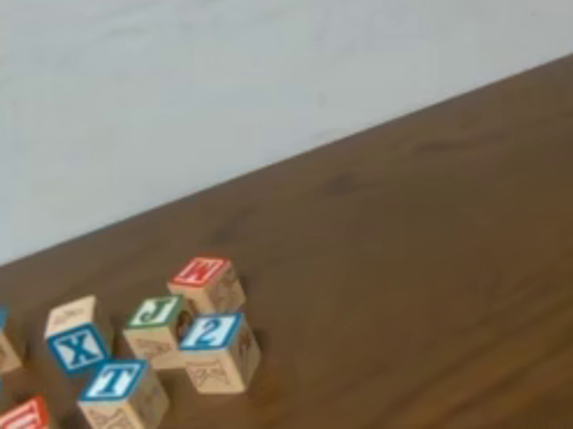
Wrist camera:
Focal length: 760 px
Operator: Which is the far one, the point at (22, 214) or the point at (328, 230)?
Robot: the point at (22, 214)
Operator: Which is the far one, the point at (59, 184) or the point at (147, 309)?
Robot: the point at (59, 184)
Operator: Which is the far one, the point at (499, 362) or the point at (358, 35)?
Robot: the point at (358, 35)
